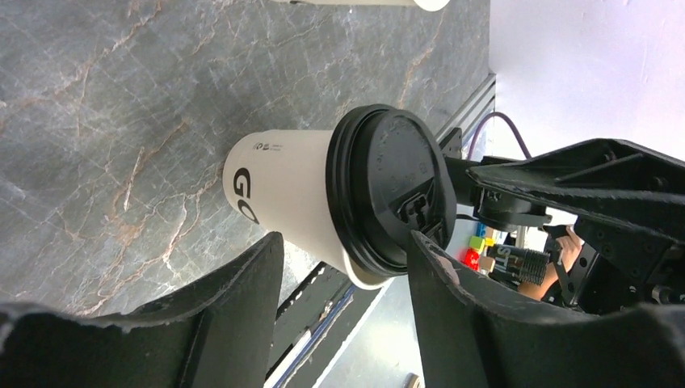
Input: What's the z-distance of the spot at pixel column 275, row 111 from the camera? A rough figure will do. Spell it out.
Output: Twenty-five centimetres
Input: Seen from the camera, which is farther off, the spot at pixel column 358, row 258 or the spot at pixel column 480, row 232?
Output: The spot at pixel column 480, row 232
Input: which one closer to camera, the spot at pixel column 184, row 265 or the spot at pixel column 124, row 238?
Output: The spot at pixel column 124, row 238
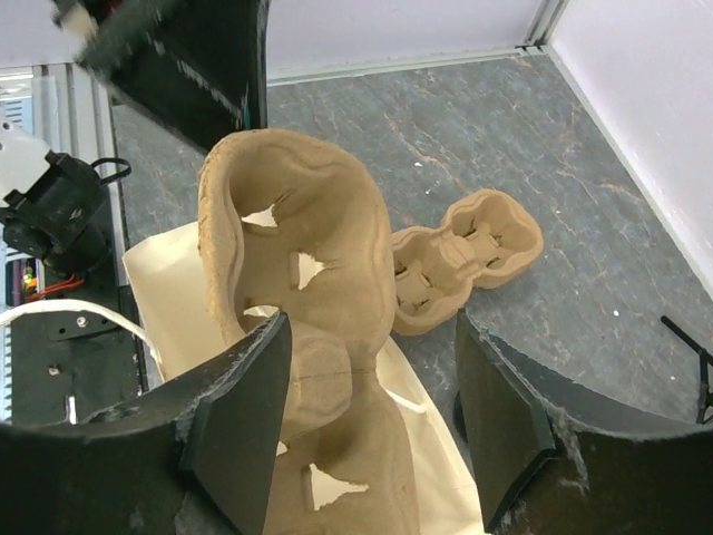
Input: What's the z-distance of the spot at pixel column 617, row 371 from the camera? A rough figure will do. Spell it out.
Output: Fifty-six centimetres
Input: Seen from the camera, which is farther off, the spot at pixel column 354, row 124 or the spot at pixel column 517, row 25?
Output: The spot at pixel column 517, row 25
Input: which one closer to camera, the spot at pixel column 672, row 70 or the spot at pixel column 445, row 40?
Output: The spot at pixel column 672, row 70
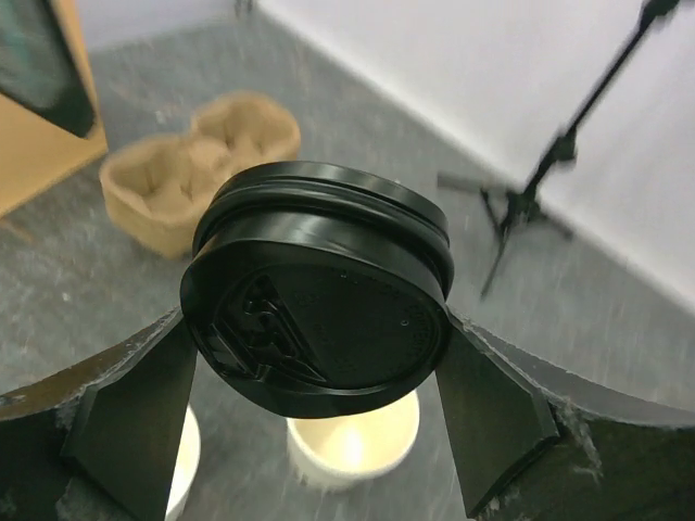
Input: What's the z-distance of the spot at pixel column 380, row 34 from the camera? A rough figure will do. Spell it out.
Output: Seventy-four centimetres
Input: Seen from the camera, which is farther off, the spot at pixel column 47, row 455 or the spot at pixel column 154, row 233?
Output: The spot at pixel column 154, row 233
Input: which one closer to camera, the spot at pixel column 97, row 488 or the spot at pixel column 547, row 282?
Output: The spot at pixel column 97, row 488
